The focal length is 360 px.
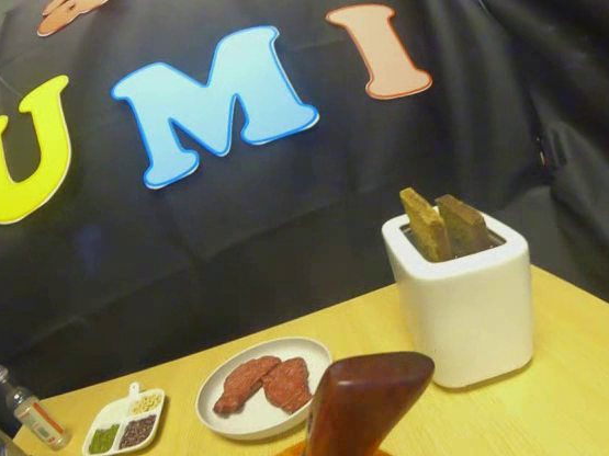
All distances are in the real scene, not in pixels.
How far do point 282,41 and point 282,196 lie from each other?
1.224ft

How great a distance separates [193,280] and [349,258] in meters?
0.312

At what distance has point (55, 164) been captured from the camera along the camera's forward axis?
1.891ft

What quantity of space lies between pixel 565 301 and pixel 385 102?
1.726 feet

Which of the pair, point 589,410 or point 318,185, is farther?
point 318,185

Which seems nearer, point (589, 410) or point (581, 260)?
point (589, 410)

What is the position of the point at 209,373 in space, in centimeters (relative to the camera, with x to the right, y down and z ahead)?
(-16.6, 26.9, 52.9)

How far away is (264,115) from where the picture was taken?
636mm

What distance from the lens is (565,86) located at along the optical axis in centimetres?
57.3

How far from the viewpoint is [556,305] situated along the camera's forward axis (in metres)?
0.373

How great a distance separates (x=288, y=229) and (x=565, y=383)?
541 mm

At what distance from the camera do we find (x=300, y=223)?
2.207 ft

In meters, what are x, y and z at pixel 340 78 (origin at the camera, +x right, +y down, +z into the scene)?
(0.064, -0.346, 0.646)

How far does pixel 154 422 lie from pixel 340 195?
0.553 m

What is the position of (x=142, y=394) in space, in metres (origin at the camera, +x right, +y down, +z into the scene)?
(-0.293, 0.309, 0.500)

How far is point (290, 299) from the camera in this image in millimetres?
692

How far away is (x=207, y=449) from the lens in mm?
335

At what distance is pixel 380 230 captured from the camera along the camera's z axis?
2.290 ft

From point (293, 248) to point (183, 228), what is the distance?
0.216 meters

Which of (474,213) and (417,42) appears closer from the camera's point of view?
(474,213)

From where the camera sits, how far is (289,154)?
0.652m
